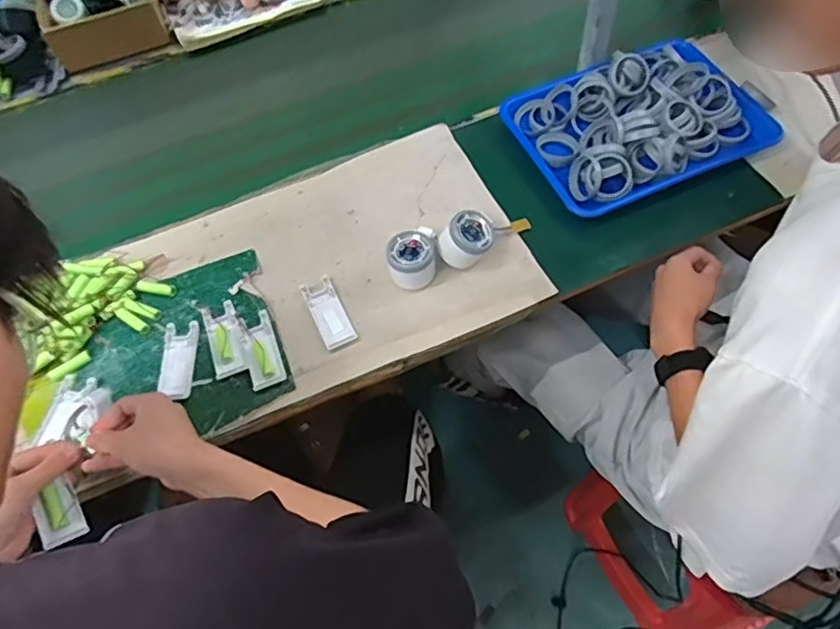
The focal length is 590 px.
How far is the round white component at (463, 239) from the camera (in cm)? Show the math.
Edge pixels: (484, 214), (447, 264)
Actual span ≈ 7.9 cm
Apparent span = √((484 − 447)² + (264 − 214)²) = 62 px
Depth = focal length × actual span ÷ apparent span = 590 × 7.9 ÷ 62 = 75.2 cm
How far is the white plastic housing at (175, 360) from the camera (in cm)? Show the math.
Edge pixels: (190, 322), (179, 400)
Actual span ≈ 9.8 cm
Apparent span = √((190 − 179)² + (400 − 322)²) = 79 px
Depth = focal length × actual span ÷ apparent span = 590 × 9.8 ÷ 79 = 73.2 cm
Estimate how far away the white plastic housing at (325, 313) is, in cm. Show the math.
Edge pixels: (315, 283), (344, 346)
Actual span ≈ 8.6 cm
Apparent span = √((344 − 315)² + (346 − 283)²) = 69 px
Depth = focal length × actual span ÷ apparent span = 590 × 8.6 ÷ 69 = 73.5 cm
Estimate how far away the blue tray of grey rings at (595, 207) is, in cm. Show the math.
Edge pixels: (499, 111), (782, 135)
Actual span ≈ 41.2 cm
Apparent span = √((782 − 499)² + (135 − 111)²) = 284 px
Depth = focal length × actual span ÷ apparent span = 590 × 41.2 ÷ 284 = 85.6 cm
